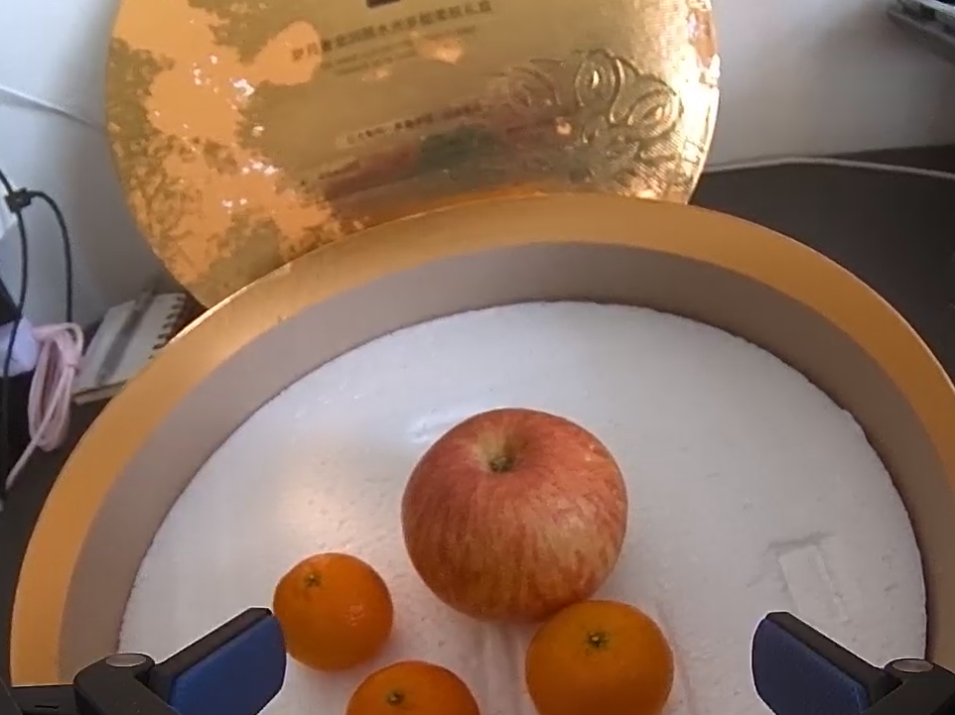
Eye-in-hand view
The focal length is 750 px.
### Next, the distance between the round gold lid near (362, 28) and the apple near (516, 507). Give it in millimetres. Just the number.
291

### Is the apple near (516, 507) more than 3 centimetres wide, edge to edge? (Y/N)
Y.

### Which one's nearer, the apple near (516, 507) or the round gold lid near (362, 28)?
apple

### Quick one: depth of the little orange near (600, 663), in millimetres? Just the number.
218

